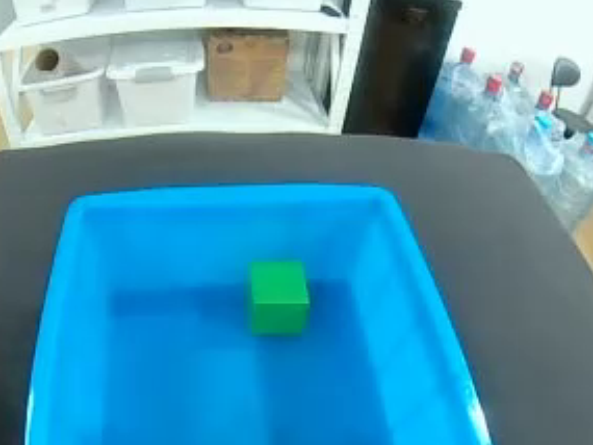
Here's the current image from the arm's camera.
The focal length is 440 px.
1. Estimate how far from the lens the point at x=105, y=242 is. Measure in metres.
0.216 metres
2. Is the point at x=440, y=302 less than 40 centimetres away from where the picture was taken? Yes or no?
yes
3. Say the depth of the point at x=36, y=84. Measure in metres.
1.157 metres
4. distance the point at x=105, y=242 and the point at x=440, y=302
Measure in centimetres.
16.8 centimetres
